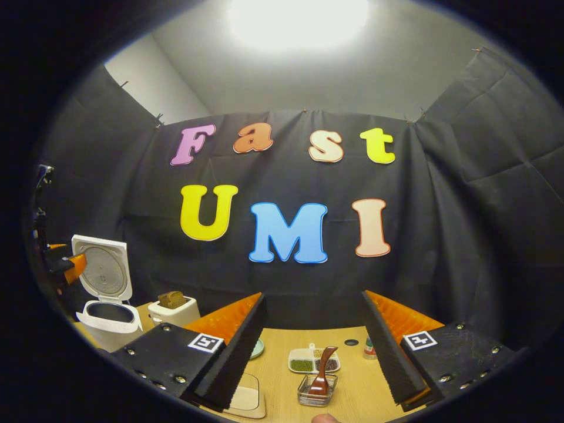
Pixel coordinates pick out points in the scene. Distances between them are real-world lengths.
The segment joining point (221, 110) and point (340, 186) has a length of 2678 mm.
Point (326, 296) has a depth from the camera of 732 mm.
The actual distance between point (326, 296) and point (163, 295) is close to 676 mm.
